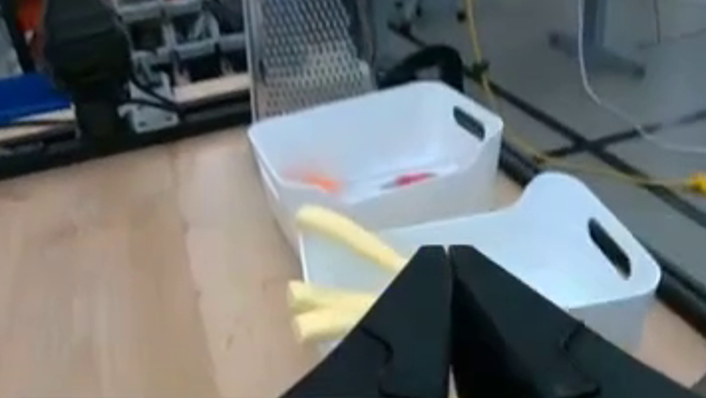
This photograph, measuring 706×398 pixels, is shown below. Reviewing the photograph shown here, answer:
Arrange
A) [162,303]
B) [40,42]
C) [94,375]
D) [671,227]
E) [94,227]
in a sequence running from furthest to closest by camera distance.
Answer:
[671,227] > [40,42] > [94,227] > [162,303] > [94,375]

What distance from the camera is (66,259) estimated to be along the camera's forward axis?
1.876 feet

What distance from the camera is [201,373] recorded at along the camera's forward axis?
44.1cm

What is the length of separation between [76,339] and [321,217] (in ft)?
0.687

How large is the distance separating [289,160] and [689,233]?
1653 millimetres

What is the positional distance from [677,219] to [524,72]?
132.9cm

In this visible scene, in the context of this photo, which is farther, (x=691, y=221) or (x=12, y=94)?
(x=12, y=94)

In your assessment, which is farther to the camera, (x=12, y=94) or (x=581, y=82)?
(x=581, y=82)

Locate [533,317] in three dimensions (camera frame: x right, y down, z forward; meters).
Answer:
(0.022, 0.014, 0.077)

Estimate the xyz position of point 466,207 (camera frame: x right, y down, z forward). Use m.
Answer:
(0.096, 0.007, 0.546)

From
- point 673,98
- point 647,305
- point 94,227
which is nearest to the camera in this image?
point 647,305

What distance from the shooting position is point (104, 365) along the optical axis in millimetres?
457

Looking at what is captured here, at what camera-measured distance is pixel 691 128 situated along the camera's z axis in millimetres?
2401

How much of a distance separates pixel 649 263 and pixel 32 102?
2.309 metres

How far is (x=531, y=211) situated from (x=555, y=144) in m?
2.052

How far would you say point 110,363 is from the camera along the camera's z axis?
45.8cm

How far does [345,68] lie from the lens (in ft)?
2.134

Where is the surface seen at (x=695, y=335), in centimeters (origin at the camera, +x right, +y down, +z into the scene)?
(22.4, 8.9, 41.6)

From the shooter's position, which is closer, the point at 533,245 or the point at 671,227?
the point at 533,245

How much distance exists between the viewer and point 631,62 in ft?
9.482

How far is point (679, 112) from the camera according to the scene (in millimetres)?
2524

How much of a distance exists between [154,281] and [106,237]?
9.5 cm

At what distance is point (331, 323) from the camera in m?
0.335
